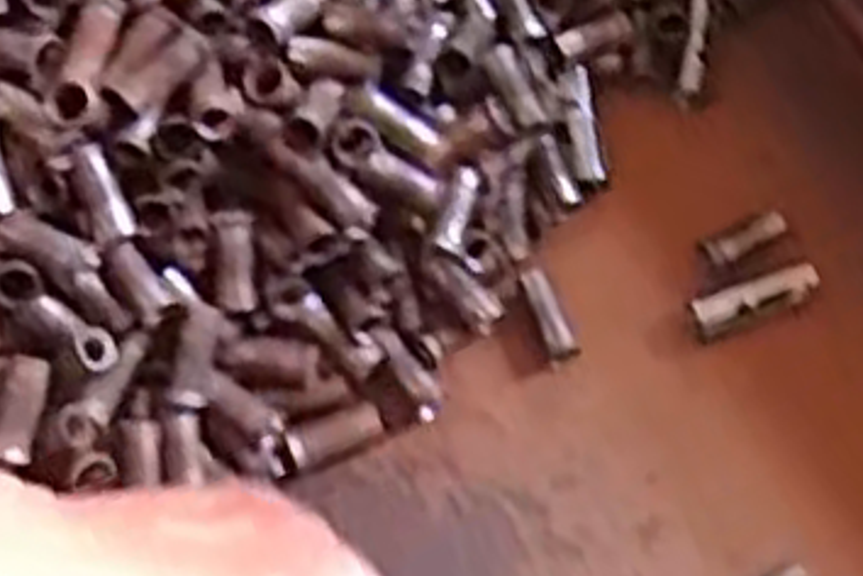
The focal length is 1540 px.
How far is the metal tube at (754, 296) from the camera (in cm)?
42.7
